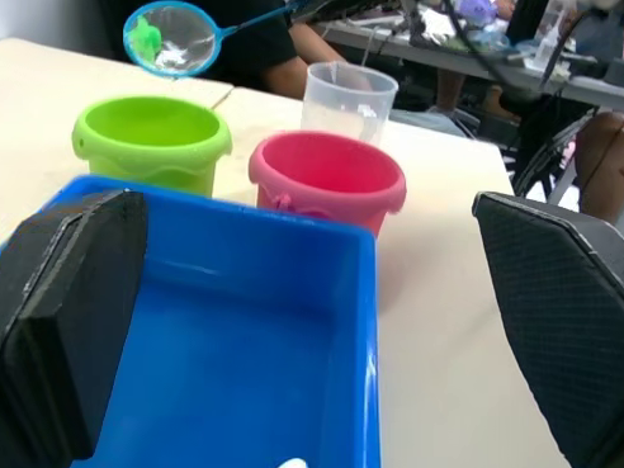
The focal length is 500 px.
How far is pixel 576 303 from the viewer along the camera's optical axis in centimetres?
7.2

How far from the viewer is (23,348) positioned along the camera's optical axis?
0.185 ft

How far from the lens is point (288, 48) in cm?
95.8

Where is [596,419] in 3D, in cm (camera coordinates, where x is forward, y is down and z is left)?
(6.9, 2.5, -3.8)

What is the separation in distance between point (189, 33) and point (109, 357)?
0.392m

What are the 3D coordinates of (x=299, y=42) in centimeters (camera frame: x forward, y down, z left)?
(103.1, -39.7, 2.6)

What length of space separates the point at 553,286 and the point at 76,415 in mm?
71

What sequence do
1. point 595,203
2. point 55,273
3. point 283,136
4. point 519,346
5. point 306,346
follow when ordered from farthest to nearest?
point 595,203 > point 283,136 > point 306,346 > point 519,346 > point 55,273

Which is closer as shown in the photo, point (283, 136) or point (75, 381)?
point (75, 381)

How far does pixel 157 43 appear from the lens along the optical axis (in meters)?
0.407

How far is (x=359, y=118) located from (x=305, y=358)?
26.4cm

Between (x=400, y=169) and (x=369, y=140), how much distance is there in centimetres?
12.8

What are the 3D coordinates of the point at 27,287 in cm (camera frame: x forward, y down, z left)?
(6.0, 0.7, 3.5)

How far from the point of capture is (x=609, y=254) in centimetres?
7.0

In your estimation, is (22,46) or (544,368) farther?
(22,46)

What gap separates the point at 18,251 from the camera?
65 millimetres

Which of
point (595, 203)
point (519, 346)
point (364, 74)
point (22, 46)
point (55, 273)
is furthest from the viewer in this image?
point (595, 203)

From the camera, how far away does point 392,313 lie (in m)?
0.373

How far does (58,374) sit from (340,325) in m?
0.256

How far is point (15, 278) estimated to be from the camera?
61mm

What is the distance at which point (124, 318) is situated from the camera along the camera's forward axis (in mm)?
85

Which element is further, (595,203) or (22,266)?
(595,203)

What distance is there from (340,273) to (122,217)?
0.839 feet
